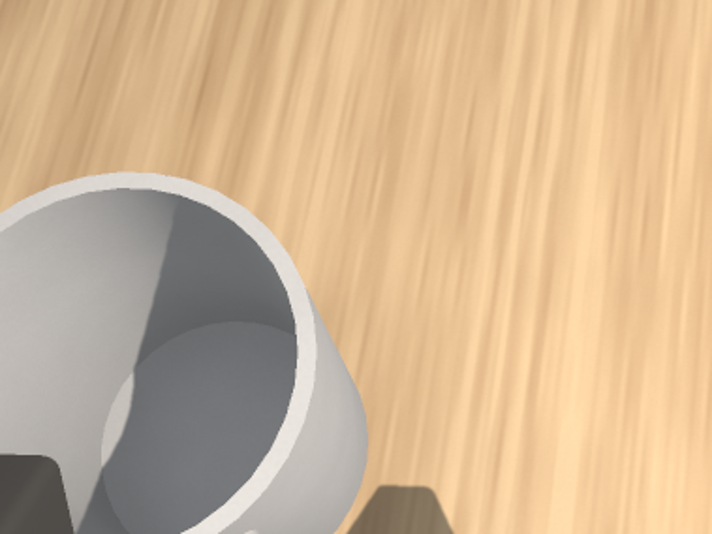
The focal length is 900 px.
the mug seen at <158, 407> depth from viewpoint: 22.2 cm
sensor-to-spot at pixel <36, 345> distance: 18.4 cm
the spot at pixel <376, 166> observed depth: 24.3 cm
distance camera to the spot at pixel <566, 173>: 23.6 cm
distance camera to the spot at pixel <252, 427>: 21.7 cm
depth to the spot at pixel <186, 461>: 21.6 cm
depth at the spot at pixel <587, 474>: 20.8 cm
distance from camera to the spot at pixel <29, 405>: 18.5 cm
